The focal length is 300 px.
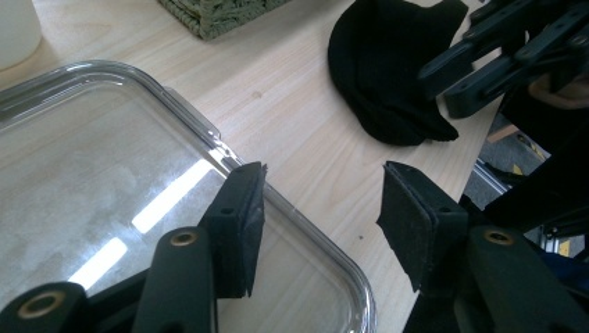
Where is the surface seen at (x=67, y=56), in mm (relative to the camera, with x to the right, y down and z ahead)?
(-120, -58, 157)

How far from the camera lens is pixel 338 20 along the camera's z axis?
0.779 ft

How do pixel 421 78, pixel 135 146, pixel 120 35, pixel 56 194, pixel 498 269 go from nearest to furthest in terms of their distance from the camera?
pixel 498 269 < pixel 56 194 < pixel 135 146 < pixel 120 35 < pixel 421 78

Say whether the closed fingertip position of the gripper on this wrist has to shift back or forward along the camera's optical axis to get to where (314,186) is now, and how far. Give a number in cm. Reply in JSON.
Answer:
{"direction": "forward", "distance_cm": 6.5}

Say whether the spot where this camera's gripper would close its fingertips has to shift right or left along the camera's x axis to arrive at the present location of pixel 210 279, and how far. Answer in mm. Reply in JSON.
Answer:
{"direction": "left", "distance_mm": 26}

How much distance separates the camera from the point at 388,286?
16.7cm

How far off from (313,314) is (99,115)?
0.144m

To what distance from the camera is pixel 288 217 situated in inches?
6.42

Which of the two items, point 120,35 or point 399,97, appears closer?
point 120,35

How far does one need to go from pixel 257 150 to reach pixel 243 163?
0.040 feet

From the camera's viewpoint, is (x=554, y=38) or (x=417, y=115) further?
(x=417, y=115)

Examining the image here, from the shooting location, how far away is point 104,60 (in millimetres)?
163

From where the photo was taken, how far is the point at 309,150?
0.617 feet

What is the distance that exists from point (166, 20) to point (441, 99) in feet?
0.708

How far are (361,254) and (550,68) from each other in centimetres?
14.9

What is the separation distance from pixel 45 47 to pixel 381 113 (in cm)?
20.1

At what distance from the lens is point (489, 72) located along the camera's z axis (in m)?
0.174

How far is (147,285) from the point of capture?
5.5 centimetres

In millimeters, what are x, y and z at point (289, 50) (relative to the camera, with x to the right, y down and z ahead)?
(-4, -85, 219)

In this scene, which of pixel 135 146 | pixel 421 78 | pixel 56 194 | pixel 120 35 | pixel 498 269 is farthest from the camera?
pixel 421 78

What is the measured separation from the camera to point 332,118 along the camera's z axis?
206 millimetres

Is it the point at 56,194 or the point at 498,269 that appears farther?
the point at 56,194

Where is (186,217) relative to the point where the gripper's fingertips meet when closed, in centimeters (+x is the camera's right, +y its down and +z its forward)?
(-6.2, 1.7, 3.1)

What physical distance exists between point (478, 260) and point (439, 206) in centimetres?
1.5

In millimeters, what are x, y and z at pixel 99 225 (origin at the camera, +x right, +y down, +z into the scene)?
(-85, 26, 130)

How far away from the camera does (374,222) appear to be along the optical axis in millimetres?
182

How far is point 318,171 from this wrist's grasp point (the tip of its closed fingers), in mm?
71
